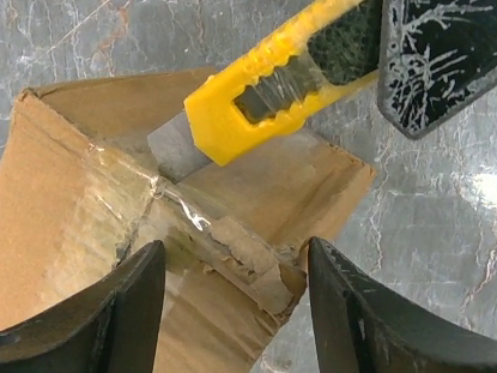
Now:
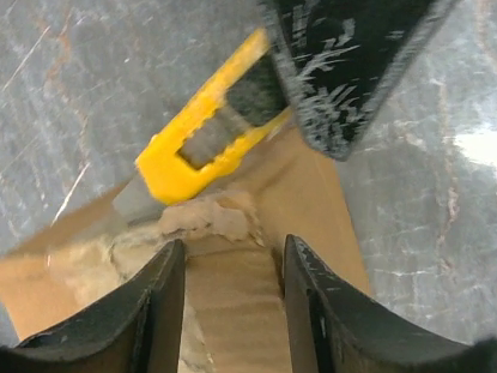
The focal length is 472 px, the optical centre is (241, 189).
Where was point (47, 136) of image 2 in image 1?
hidden
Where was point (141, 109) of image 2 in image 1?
hidden
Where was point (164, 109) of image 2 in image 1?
hidden
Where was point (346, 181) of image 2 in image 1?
[387, 221]
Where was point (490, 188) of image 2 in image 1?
out of view
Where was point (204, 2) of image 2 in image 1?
[281, 9]
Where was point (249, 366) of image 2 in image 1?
moved
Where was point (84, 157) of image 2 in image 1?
hidden
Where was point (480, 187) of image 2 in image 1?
out of view
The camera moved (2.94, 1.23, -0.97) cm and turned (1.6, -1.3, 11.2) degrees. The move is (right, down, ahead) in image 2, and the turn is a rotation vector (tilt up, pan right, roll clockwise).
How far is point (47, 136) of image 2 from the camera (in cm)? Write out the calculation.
Match in image 1: hidden, so can't triangulate
Depth by eye: about 31.8 cm
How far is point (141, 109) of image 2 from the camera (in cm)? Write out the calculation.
Match in image 1: hidden, so can't triangulate
Depth by eye: about 29.0 cm
